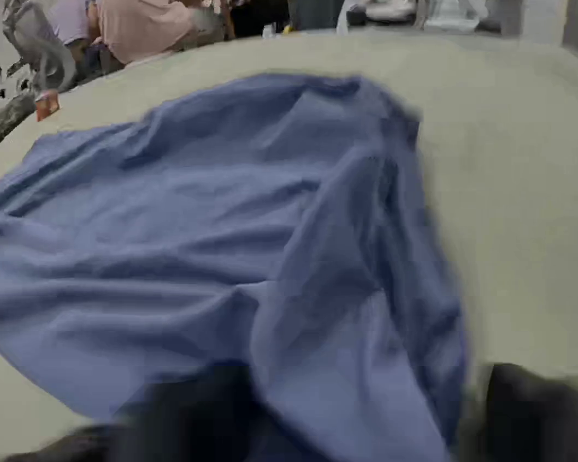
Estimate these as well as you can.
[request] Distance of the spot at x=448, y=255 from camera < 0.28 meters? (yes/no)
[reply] yes
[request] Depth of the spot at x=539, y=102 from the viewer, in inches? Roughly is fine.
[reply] 10 inches
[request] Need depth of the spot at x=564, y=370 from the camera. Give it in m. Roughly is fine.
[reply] 0.08 meters
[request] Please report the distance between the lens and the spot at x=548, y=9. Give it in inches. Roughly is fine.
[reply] 60 inches
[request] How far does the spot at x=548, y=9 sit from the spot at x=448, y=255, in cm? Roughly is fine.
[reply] 312 centimeters
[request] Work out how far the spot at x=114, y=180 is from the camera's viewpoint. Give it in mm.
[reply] 269 millimeters
